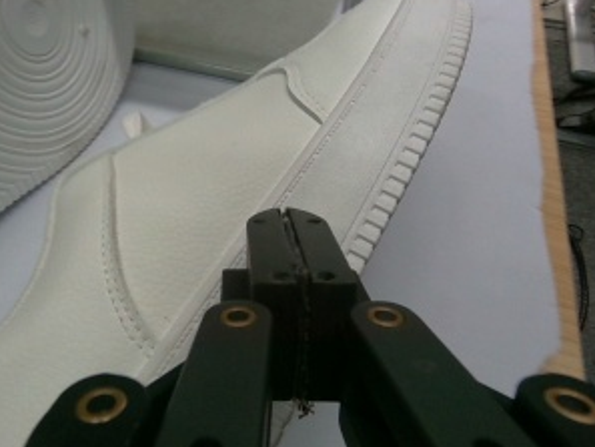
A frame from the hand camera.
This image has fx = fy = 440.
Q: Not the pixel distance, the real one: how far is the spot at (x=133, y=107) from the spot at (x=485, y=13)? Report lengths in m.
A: 0.288
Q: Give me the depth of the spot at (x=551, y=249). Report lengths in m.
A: 0.260
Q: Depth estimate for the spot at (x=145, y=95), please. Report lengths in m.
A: 0.291
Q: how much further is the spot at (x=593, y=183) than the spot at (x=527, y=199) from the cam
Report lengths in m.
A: 0.908
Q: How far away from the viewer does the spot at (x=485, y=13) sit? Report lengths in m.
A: 0.366
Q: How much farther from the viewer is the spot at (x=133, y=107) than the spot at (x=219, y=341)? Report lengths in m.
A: 0.217
